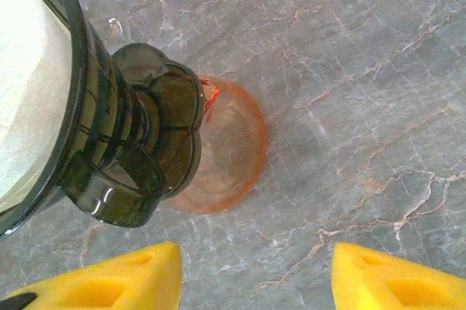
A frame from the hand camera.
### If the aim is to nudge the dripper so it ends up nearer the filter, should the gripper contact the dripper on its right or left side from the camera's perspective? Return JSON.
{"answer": "right"}

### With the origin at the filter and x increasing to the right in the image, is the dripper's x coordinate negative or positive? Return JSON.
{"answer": "positive"}

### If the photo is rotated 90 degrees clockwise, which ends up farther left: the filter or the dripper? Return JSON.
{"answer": "the dripper"}

